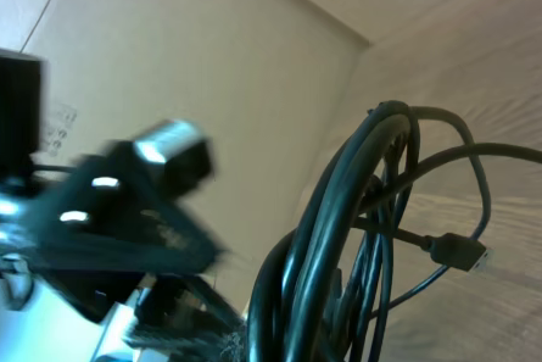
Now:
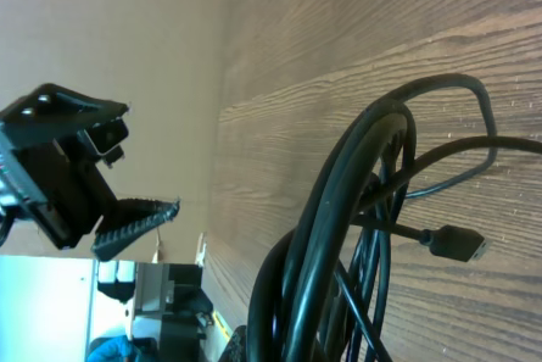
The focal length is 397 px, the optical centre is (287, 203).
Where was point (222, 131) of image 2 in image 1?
[300, 204]
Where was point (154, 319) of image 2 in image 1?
[162, 354]
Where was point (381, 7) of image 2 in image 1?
[501, 154]
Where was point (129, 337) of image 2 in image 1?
out of view
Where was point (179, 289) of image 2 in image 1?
hidden
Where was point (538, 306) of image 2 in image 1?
out of view
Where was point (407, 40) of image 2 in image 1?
[524, 193]
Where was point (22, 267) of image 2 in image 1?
hidden
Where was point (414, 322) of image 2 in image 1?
out of view
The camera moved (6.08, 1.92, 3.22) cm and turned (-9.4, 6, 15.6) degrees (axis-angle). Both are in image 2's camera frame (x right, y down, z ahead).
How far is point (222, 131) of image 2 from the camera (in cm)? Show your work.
Same point in image 1: (300, 204)
Lens distortion: small
With the camera's turn undone = (300, 204) rotated by (9.4, -6, -15.6) degrees = (250, 141)
Disparity in x = 250 - 222 = 28 px
Pixels from centre = 250 - 287 = -37 px
Depth = (focal length * move right - pixels from centre * move ahead) / disparity = (397 * 6.08 - (-37) * 3.22) / 28 = (2413.76 - (-119.14)) / 28 = 2532.9 / 28 = 90.5 cm
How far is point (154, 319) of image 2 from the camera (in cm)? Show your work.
Same point in image 1: (162, 354)
Lens distortion: small
With the camera's turn undone = (162, 354) rotated by (9.4, -6, -15.6) degrees = (160, 320)
Disparity in x = 160 - 154 = 6 px, too small to triangulate
Depth ~ 355.7 cm
